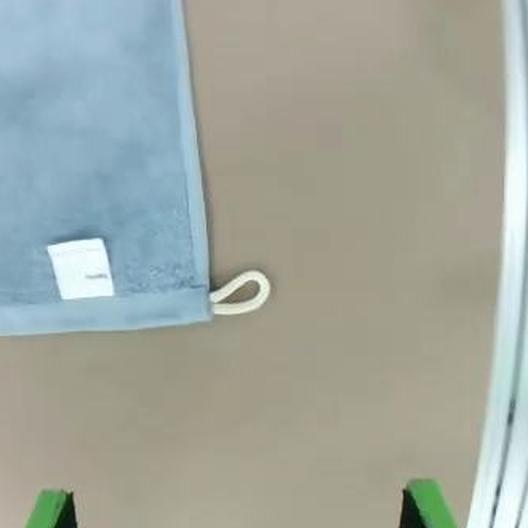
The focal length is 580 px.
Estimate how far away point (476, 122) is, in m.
0.27
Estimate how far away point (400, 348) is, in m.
0.31
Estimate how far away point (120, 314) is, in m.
0.31
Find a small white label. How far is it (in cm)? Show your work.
Location: (77, 261)
Opposite edges: (75, 242), (86, 297)
Size in pixels = √((86 − 75)² + (297 − 242)²) = 56 px
Physical size ≈ 3.1 cm
Depth = focal length × physical size / size in pixels = 580 × 3.1 / 56 = 32.1 cm
